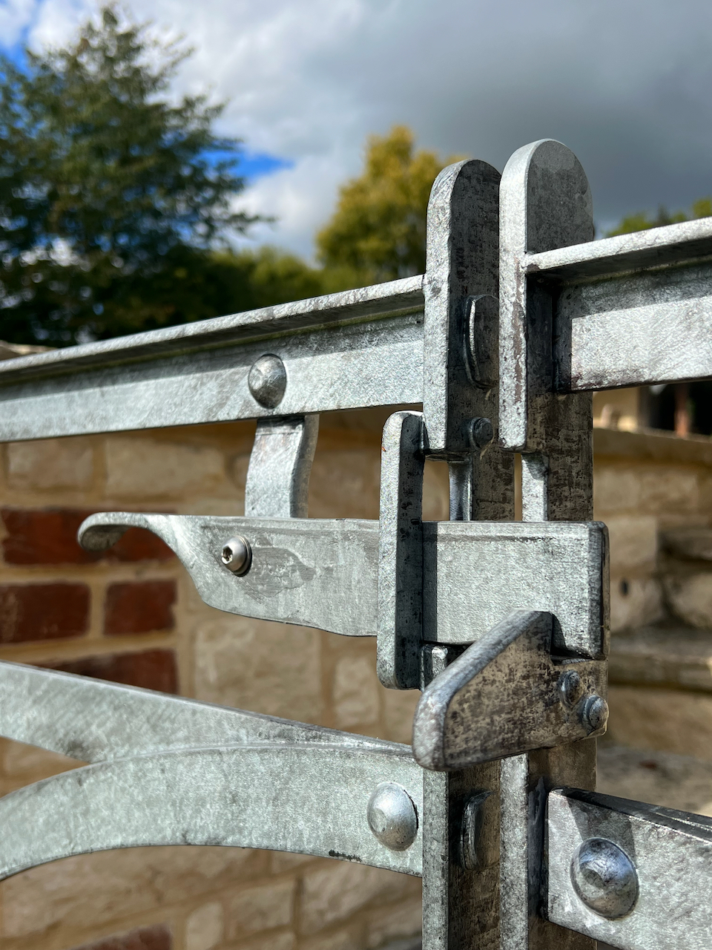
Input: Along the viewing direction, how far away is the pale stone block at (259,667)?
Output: The distance from the camera to the pale stone block at (259,667) is 4.8 feet.
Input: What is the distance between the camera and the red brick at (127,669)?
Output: Along the camera's viewing axis, the red brick at (127,669) is 4.4 feet out.
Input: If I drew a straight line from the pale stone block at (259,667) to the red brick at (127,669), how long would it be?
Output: Measured in 3D, the distance from the pale stone block at (259,667) to the red brick at (127,669) is 0.6 feet.
